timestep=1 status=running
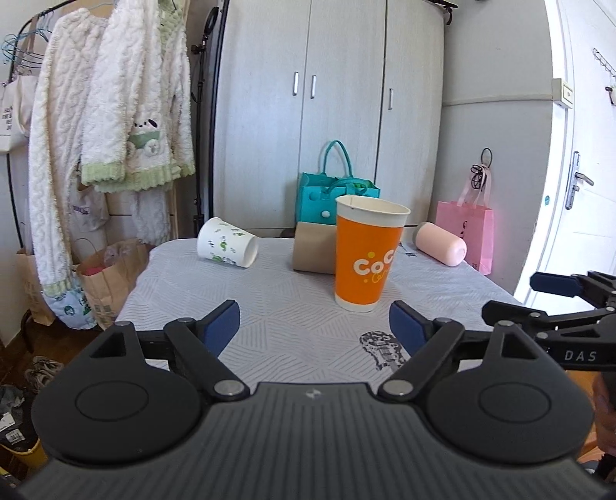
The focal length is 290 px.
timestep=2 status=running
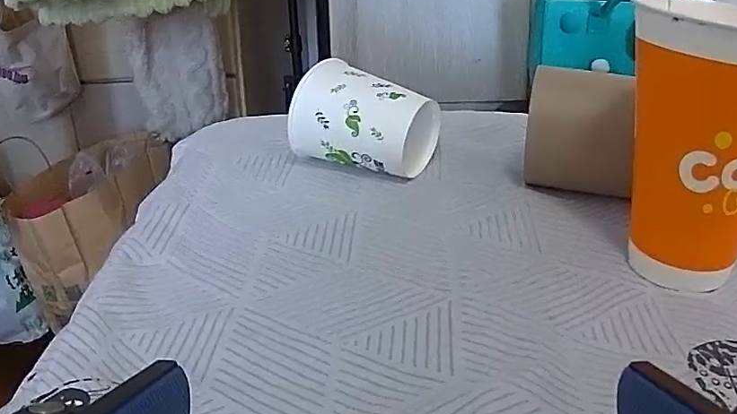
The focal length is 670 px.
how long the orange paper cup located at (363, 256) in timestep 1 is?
147 mm

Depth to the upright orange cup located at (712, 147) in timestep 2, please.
274 mm

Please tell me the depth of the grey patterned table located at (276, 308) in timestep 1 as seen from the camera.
349 mm

